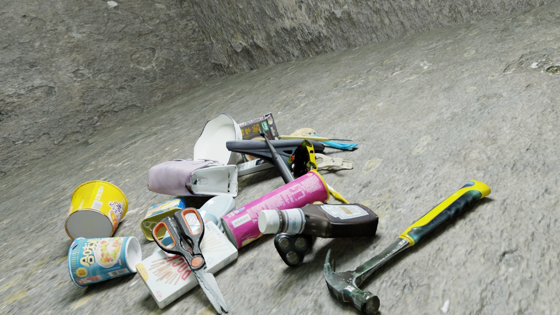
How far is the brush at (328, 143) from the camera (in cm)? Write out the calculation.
Edges: (296, 129), (355, 148)
True size parallel to the image plane ≈ 17.3 cm
Size in pixels = sqrt((355 - 296)^2 + (148 - 129)^2) = 62 px
Focal length ≈ 400 px
Distance = focal length * true size / size in pixels = 400 * 17.3 / 62 = 111.6 cm
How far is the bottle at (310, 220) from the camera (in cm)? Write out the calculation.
Edges: (257, 222), (378, 219)
True size parallel to the image plane ≈ 19.3 cm
Size in pixels = sqrt((378 - 257)^2 + (222 - 219)^2) = 121 px
Distance = focal length * true size / size in pixels = 400 * 19.3 / 121 = 63.8 cm
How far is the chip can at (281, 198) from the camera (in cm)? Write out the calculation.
Edges: (227, 235), (325, 181)
True size parallel to the image plane ≈ 21.9 cm
Size in pixels = sqrt((325 - 227)^2 + (235 - 181)^2) = 112 px
Distance = focal length * true size / size in pixels = 400 * 21.9 / 112 = 78.2 cm
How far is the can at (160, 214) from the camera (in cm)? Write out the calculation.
Edges: (182, 197), (144, 236)
True size parallel to the image plane ≈ 12.6 cm
Size in pixels = sqrt((182 - 144)^2 + (236 - 197)^2) = 54 px
Distance = focal length * true size / size in pixels = 400 * 12.6 / 54 = 93.3 cm
